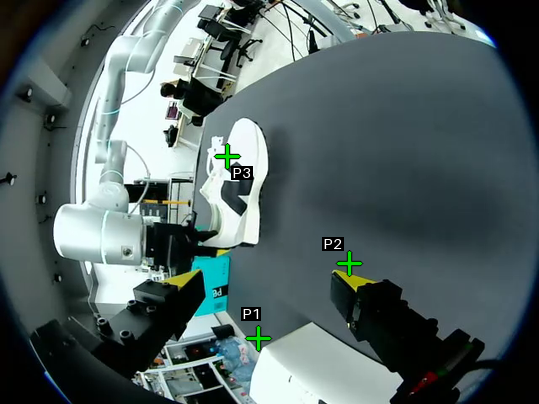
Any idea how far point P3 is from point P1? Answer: about 587 millimeters
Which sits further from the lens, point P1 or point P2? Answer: point P1
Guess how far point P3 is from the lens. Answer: about 344 millimeters
